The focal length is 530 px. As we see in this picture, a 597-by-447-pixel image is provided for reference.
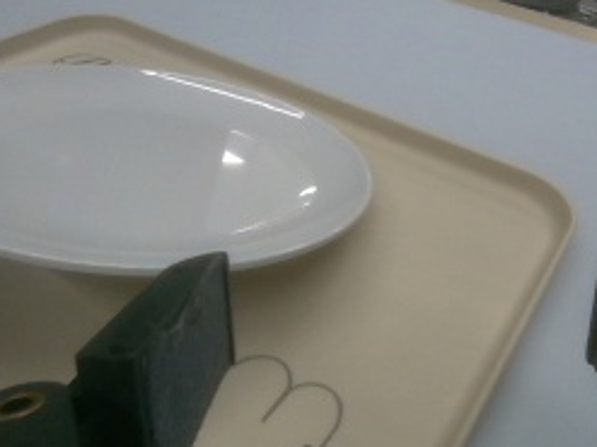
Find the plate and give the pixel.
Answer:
[112, 158]

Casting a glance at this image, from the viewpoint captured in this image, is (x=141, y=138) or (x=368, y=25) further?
(x=368, y=25)

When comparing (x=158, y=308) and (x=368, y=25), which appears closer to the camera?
(x=158, y=308)

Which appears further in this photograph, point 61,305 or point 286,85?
point 286,85

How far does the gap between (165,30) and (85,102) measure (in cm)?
15.5

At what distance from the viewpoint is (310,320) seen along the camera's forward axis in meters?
0.212

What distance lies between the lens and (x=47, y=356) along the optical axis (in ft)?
0.669

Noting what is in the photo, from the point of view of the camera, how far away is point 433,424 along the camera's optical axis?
0.176 metres

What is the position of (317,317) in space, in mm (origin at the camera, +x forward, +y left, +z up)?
(212, -8, -38)

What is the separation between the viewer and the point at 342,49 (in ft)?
1.292

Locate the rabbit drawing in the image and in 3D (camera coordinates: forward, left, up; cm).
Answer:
(269,443), at (17.4, 0.9, -7.3)

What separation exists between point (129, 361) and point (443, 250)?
194 mm

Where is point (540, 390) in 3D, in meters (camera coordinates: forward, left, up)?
(0.185, -0.091, -0.063)

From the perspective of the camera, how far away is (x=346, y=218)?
22.0cm

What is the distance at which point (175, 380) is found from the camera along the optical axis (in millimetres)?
75

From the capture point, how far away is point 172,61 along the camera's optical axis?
1.245 feet

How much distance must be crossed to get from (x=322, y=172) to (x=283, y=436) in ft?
0.450

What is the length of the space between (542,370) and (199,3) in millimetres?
393

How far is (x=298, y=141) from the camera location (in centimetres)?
28.8
